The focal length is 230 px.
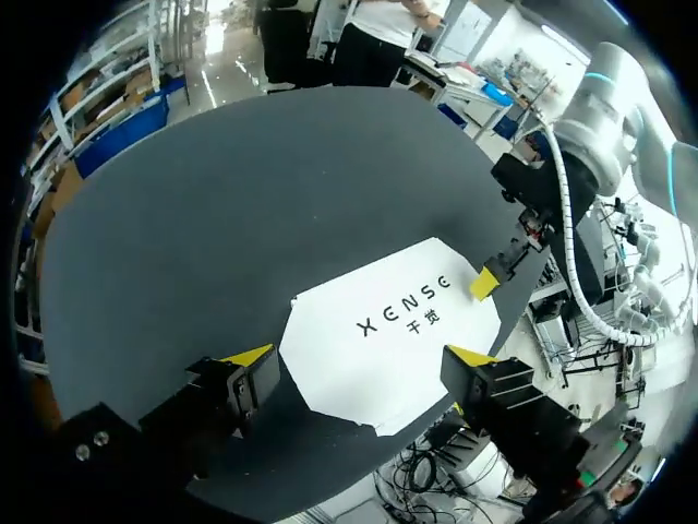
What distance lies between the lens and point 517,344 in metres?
1.275

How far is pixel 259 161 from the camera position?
1.027ft

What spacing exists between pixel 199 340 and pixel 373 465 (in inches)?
9.81

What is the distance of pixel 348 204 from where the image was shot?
324 millimetres

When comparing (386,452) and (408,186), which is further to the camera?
(408,186)

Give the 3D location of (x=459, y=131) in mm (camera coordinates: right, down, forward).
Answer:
(304, -418, 555)

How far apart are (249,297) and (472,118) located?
149.29 inches

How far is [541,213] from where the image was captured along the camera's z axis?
168mm

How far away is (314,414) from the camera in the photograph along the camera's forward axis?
0.689ft

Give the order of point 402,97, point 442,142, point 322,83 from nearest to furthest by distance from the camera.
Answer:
point 442,142
point 402,97
point 322,83

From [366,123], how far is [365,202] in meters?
0.234

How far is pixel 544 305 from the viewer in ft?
4.209

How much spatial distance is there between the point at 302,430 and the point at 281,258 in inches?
7.96

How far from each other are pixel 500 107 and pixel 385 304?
200.2 cm

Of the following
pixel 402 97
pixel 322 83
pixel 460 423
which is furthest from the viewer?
pixel 322 83

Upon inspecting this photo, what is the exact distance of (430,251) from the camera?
29.6 cm

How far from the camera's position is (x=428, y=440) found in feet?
2.627

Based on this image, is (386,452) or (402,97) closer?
(386,452)

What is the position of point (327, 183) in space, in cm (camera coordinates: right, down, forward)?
(-4.7, -13.0, 32.9)

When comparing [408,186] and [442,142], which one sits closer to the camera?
[408,186]

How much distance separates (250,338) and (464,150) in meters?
0.629

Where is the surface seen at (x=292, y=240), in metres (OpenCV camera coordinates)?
(-0.083, -0.037, 0.279)

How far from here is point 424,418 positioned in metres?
0.238
